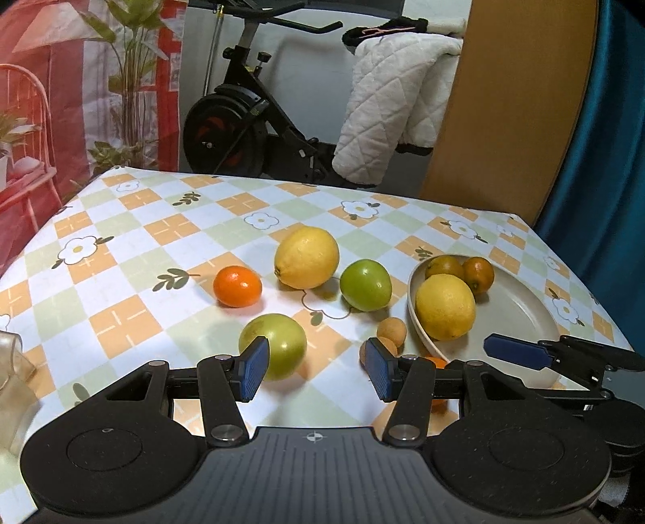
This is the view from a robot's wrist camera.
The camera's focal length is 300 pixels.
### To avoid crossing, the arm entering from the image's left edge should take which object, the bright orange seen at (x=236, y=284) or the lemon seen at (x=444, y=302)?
The bright orange

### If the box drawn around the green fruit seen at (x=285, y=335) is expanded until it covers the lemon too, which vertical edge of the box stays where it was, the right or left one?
Left

